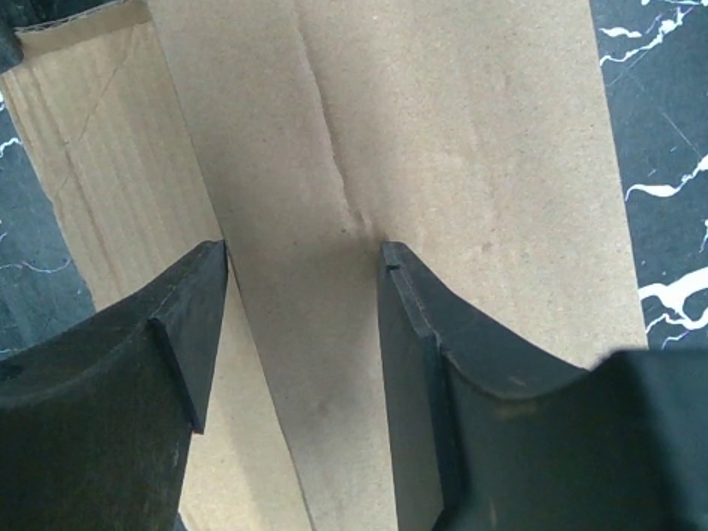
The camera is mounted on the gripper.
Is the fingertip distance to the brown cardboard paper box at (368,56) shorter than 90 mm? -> yes
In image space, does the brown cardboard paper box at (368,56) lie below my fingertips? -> no
